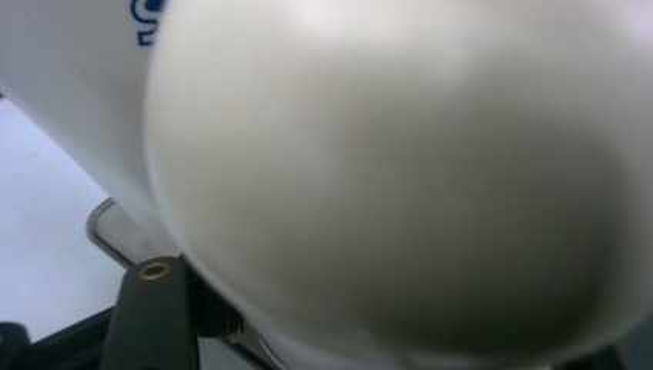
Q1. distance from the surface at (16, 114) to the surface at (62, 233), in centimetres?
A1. It's about 14.5 centimetres.

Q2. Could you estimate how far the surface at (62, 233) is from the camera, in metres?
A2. 0.218 metres.

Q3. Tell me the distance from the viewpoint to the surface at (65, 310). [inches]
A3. It's about 7.5 inches away.

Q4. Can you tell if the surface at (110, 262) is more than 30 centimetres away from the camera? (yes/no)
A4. no

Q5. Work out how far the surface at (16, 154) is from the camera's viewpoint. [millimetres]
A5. About 258 millimetres from the camera.

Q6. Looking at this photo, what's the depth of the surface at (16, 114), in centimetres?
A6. It's about 28.4 centimetres away.

